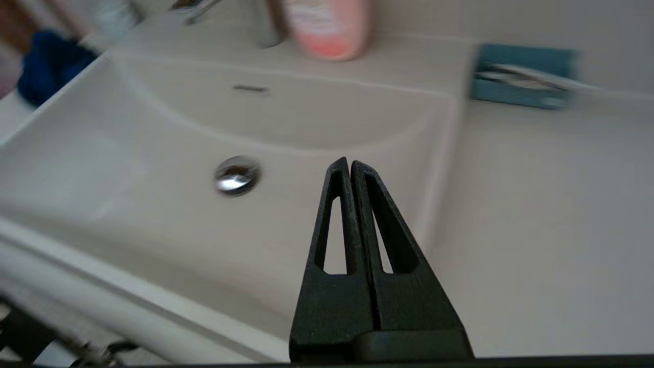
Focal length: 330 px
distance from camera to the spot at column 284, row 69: 18.2 inches.
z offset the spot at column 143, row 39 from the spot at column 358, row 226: 19.5 inches.
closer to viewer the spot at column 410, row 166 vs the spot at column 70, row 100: The spot at column 410, row 166.
